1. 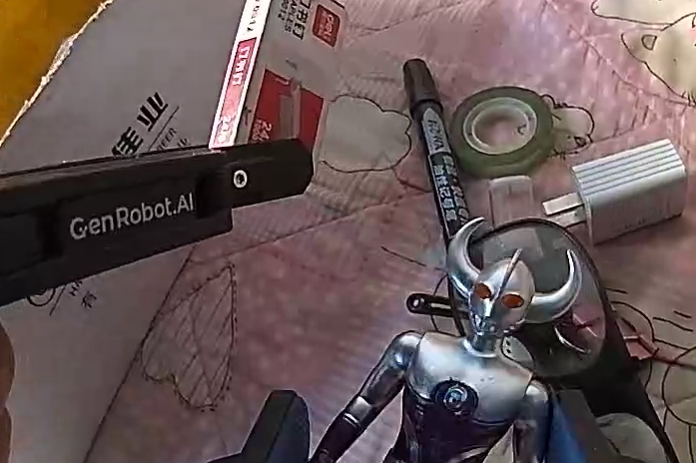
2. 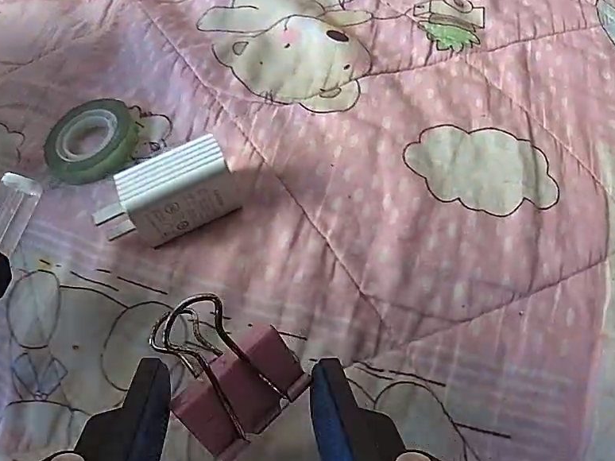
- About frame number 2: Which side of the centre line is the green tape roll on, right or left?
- Left.
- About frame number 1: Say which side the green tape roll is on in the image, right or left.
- Right.
